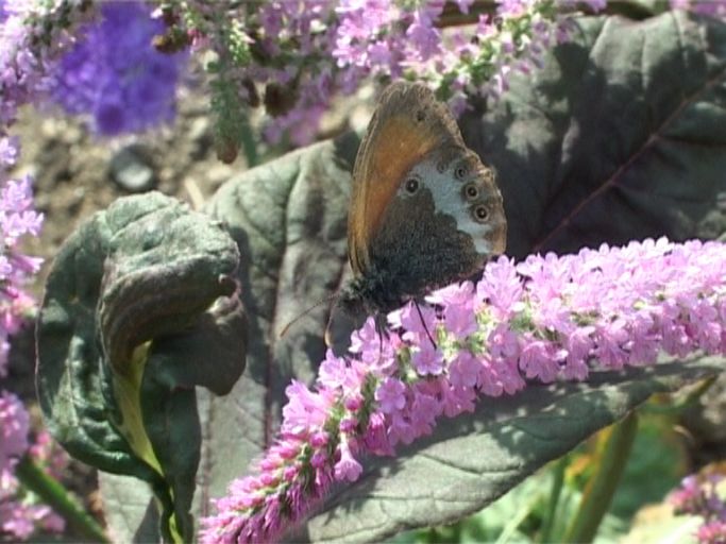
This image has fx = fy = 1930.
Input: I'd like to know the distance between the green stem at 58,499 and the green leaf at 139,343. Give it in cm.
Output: About 5.8 cm.
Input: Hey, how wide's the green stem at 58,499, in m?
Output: Approximately 0.003 m.
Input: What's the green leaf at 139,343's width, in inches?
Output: roughly 0.8 in
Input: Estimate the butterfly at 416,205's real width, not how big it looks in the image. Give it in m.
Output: Just about 0.015 m.
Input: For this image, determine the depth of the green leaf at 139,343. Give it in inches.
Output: It's about 7.8 in away.
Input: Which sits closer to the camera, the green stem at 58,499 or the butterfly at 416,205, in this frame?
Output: The butterfly, I think.
